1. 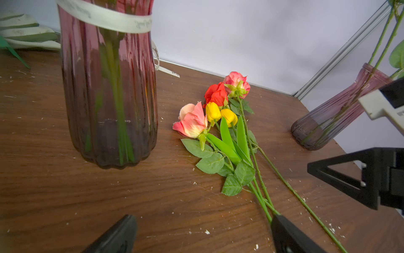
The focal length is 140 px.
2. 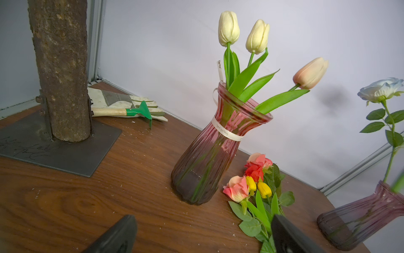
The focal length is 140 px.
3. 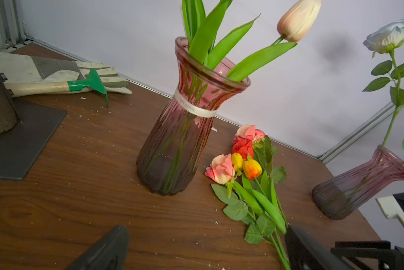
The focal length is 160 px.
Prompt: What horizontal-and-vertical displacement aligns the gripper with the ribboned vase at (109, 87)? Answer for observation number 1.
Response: 0.080 m to the left, then 0.069 m up

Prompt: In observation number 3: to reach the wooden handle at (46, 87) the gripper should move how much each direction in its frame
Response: 0.294 m to the left, then 0.025 m up, then 0.248 m forward

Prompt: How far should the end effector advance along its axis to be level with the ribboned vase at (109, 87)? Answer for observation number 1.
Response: about 0.064 m

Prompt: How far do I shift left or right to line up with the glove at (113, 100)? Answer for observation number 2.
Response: 0.257 m to the left

